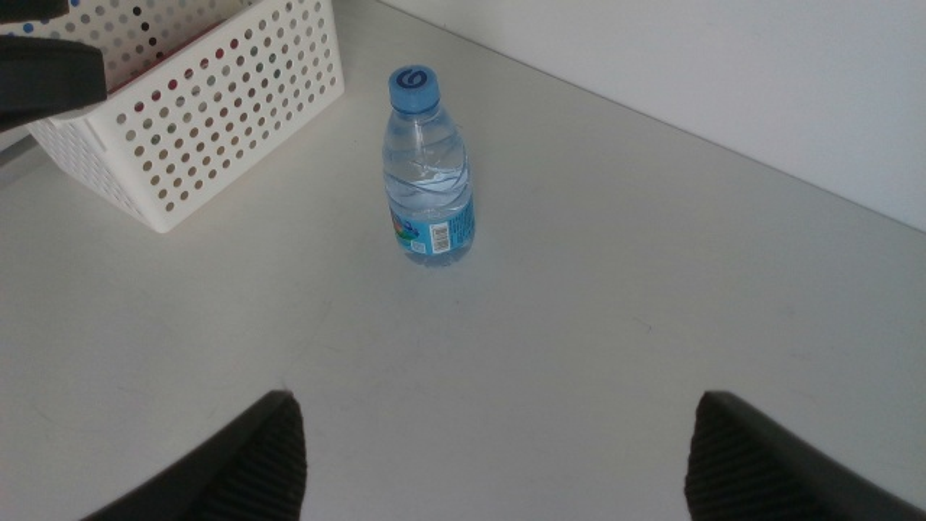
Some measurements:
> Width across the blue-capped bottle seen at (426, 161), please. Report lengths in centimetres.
Around 5.9 centimetres, I'd say.
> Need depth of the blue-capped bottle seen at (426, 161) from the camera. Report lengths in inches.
Around 17.3 inches.
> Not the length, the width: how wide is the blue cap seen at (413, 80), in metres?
About 0.031 metres.
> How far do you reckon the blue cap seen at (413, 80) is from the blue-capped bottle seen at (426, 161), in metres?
I get 0.054 metres.
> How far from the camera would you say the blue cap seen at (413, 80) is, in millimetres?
Approximately 415 millimetres.
